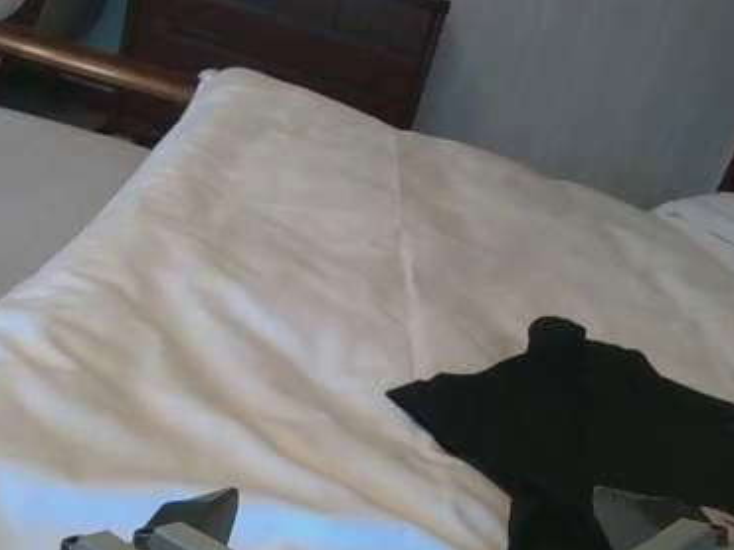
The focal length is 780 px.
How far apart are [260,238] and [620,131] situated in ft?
10.480

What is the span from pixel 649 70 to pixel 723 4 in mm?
397

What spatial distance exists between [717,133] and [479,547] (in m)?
3.677

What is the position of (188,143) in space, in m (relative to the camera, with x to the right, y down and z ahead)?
(-0.236, -0.174, 1.054)

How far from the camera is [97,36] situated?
10.935 ft

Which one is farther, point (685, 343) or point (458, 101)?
point (458, 101)

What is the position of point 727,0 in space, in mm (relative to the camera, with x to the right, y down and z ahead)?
(1567, -1190, 3440)

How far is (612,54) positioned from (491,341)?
3159mm

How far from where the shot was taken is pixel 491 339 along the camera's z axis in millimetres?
683

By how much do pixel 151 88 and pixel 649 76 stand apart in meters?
2.628

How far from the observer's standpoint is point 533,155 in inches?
143.51

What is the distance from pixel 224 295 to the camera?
60.9 cm

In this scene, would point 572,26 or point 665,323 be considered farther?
point 572,26

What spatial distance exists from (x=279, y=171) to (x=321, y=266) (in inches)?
12.79

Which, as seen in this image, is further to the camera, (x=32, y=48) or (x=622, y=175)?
(x=622, y=175)

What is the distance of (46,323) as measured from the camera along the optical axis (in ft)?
1.650

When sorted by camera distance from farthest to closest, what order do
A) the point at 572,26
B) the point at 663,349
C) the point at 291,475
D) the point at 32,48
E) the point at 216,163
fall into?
1. the point at 572,26
2. the point at 32,48
3. the point at 216,163
4. the point at 663,349
5. the point at 291,475

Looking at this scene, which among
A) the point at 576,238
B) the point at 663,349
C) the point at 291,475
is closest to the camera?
the point at 291,475

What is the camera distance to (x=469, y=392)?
0.565m

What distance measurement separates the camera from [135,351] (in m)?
0.503

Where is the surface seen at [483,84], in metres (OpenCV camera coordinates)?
(0.521, -0.846, 3.529)

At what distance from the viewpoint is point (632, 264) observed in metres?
1.111

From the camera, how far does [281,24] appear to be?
2960 mm
